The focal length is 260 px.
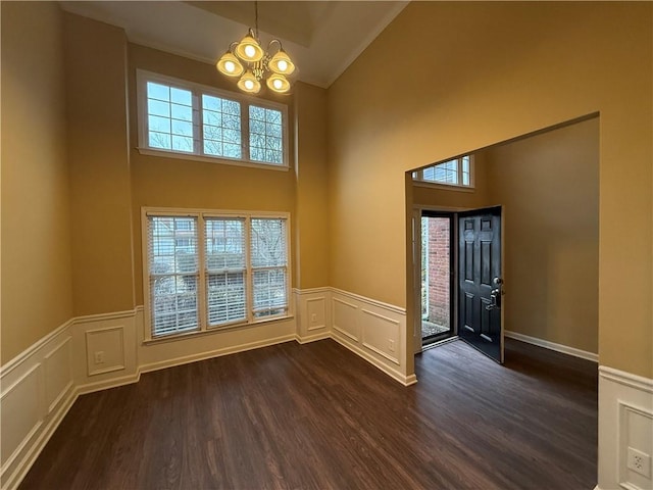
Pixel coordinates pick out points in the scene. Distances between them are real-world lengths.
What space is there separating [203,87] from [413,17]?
2.72 meters

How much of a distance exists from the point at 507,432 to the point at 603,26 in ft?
9.17

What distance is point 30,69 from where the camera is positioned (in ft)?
6.64

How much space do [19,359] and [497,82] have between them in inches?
156

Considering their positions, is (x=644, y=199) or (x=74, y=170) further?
(x=74, y=170)

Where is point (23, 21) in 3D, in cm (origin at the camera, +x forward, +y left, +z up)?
(196, 228, 168)

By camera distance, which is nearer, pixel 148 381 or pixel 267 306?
pixel 148 381

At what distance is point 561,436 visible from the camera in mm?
2039

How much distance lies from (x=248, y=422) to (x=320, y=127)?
13.0 ft

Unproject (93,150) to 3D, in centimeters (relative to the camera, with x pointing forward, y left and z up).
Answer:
(277, 248, 100)

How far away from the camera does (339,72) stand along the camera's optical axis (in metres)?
3.88

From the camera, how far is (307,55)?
11.6 feet

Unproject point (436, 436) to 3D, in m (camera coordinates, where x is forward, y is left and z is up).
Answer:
(2.07, -0.87, -1.52)

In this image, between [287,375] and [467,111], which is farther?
[287,375]

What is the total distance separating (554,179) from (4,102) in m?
5.64

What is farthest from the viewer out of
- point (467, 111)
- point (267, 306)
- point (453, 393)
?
point (267, 306)

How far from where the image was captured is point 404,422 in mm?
2236

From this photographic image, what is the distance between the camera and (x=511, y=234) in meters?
4.10

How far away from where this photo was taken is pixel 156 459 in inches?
74.5

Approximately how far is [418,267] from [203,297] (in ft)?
9.46

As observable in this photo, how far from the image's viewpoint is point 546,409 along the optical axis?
7.73ft

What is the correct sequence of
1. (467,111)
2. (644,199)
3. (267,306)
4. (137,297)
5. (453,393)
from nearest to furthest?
(644,199), (467,111), (453,393), (137,297), (267,306)

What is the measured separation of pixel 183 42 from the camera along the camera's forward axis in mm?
3268
